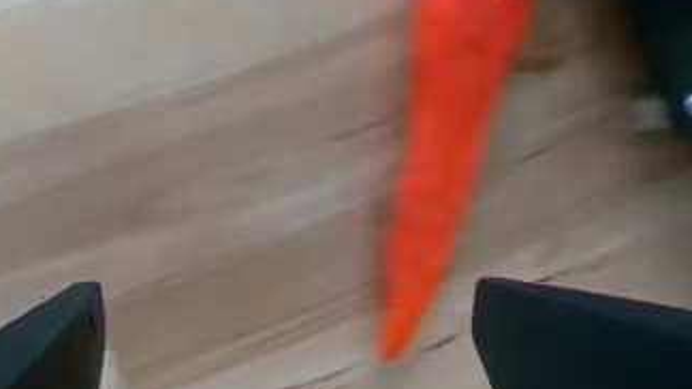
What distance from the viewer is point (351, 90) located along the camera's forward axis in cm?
22.7

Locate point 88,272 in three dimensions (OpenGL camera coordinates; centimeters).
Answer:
(-7.7, -2.3, -19.7)

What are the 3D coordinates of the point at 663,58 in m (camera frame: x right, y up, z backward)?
(0.102, 0.044, -0.245)

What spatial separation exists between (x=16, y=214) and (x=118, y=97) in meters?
0.046

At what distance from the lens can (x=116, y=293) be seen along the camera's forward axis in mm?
200

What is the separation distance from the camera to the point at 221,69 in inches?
8.35

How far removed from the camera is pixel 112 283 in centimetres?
19.9

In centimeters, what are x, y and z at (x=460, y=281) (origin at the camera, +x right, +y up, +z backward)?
(3.6, -2.9, -23.9)

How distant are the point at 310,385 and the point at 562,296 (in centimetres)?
13.7

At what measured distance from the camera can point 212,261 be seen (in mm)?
210

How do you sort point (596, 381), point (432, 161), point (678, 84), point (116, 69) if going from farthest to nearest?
point (678, 84)
point (432, 161)
point (116, 69)
point (596, 381)

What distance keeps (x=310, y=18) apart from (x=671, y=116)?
12.6cm

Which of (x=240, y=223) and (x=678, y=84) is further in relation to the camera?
(x=678, y=84)

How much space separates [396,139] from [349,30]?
39 millimetres

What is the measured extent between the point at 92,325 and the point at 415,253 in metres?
0.139

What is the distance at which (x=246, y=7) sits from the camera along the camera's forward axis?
215 mm

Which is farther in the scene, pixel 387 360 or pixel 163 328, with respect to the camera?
pixel 387 360

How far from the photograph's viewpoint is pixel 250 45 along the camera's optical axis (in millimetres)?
216

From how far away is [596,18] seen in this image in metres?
0.259

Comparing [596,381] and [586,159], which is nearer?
[596,381]

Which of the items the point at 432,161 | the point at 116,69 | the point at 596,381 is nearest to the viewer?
the point at 596,381

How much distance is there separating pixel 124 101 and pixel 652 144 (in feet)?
0.607

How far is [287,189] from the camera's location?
21.9 cm
